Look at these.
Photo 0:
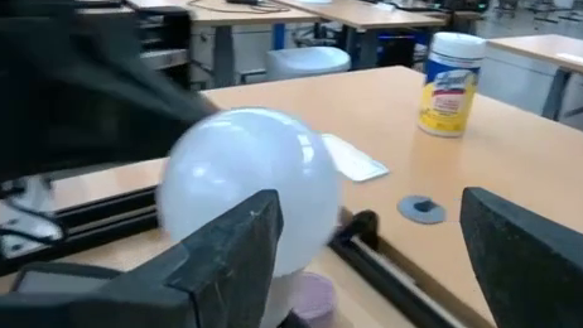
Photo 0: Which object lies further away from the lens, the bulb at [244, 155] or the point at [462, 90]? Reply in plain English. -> The point at [462, 90].
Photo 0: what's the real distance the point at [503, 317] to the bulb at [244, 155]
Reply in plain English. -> Roughly 81 millimetres in a straight line.
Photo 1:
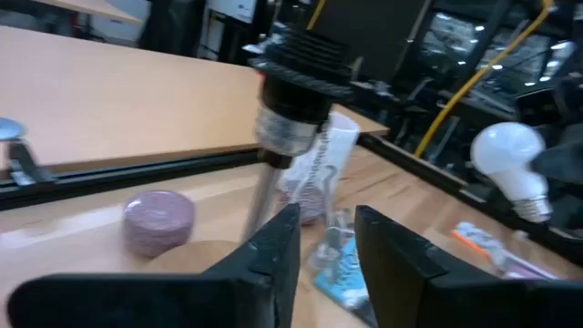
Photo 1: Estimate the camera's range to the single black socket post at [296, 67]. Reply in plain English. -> Approximately 120 millimetres.
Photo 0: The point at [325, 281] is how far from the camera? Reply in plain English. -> Close to 421 millimetres.
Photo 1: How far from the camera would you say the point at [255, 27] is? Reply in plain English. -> Estimated at 3370 millimetres.
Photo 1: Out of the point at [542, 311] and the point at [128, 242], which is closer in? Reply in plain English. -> That's the point at [542, 311].
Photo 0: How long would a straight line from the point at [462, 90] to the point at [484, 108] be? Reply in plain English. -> Somewhere around 286 millimetres.
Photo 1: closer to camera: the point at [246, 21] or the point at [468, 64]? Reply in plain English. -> Should be the point at [468, 64].
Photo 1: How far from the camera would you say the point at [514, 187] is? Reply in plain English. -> That's 288 millimetres.
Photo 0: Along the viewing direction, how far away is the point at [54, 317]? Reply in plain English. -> 37 millimetres, roughly.
